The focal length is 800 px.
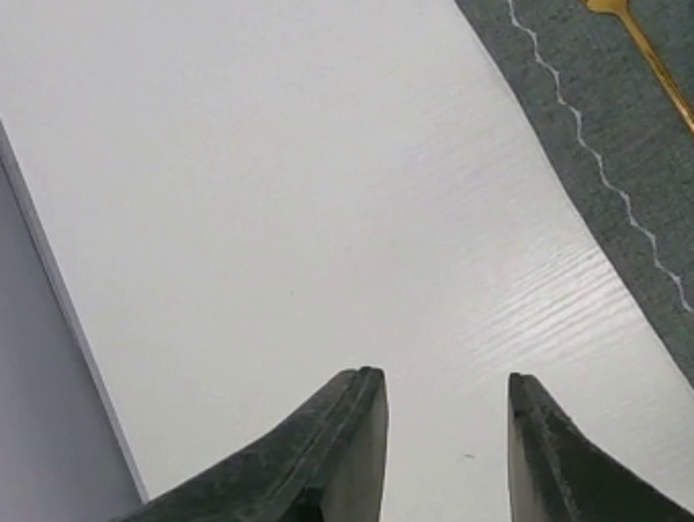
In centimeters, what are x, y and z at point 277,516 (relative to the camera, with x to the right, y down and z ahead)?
(-0.7, 2.5, 7.9)

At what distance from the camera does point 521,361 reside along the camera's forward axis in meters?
0.37

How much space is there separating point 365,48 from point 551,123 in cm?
11.0

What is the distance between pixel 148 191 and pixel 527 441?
412 mm

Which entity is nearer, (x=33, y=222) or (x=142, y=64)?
(x=142, y=64)

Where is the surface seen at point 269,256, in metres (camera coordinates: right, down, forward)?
(-0.041, -0.002, 0.444)

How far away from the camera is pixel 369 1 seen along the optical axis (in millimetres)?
422

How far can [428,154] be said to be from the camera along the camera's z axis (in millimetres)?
402

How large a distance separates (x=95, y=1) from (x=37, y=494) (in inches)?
11.47

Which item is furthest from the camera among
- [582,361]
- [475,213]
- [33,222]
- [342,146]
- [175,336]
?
[33,222]

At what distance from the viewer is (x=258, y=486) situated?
9.0 centimetres

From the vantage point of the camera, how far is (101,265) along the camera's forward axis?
1.643ft

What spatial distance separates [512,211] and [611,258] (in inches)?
2.09

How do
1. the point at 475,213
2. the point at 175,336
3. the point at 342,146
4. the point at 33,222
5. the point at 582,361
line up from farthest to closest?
the point at 33,222, the point at 175,336, the point at 342,146, the point at 475,213, the point at 582,361

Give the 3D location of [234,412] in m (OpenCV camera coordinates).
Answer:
(-0.061, 0.084, 0.451)

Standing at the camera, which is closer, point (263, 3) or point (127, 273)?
point (263, 3)

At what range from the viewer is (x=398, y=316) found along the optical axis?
1.332 ft

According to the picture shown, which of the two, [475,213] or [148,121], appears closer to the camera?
[475,213]

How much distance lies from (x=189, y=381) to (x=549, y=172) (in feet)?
0.77

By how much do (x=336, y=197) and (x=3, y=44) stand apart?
26.4cm

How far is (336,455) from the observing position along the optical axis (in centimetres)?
10.0

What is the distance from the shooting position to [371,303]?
0.41 m

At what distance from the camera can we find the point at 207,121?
0.47 metres
